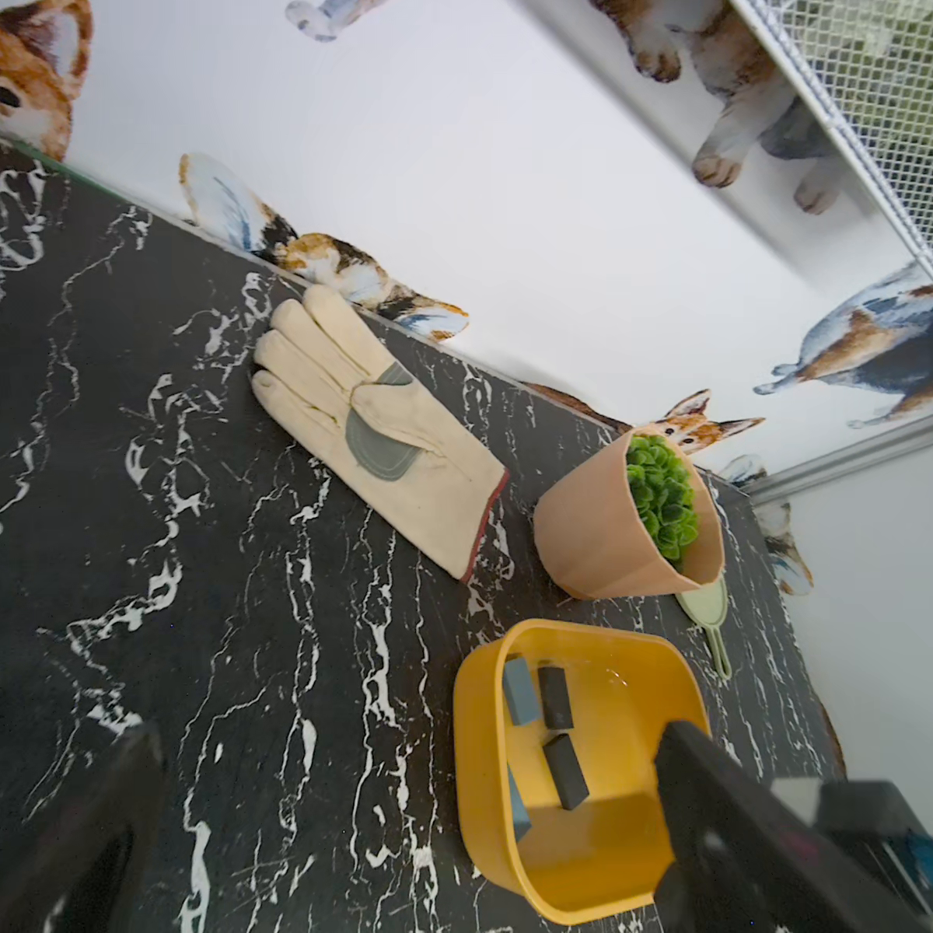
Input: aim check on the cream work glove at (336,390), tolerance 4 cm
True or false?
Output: False.
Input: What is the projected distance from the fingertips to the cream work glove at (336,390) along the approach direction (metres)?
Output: 0.339 m.
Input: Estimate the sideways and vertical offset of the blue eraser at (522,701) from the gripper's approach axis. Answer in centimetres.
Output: To line the gripper up with the blue eraser at (522,701) in its own frame, it should move 8.4 cm to the right and 26.0 cm down.
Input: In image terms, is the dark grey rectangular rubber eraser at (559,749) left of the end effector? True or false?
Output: False.
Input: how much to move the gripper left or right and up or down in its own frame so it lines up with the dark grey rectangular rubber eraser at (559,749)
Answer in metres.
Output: In the gripper frame, pointing the fingers straight at the dark grey rectangular rubber eraser at (559,749) calls for a shift of 0.113 m to the right and 0.292 m down.
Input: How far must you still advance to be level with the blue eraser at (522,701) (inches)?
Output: 8.8 in more.
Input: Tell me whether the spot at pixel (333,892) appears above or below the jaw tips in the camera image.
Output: In the camera image, the spot at pixel (333,892) is below the jaw tips.
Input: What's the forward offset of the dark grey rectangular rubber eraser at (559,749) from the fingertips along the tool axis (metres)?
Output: Around 0.207 m forward.
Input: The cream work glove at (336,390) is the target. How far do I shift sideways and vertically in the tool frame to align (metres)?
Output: To line the gripper up with the cream work glove at (336,390) in its own frame, it should move 0.065 m to the left and 0.059 m down.
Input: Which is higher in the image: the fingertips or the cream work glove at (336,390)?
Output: The cream work glove at (336,390) is higher in the image.
